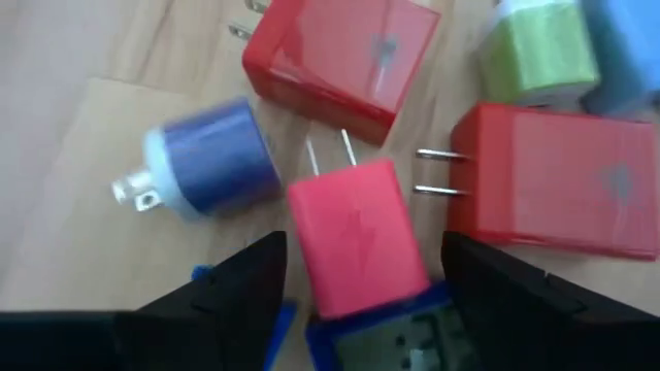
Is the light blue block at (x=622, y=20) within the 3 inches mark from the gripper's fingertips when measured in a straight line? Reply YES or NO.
NO.

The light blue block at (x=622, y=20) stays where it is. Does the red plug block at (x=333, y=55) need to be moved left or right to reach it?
right

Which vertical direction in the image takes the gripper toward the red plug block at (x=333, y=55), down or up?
up

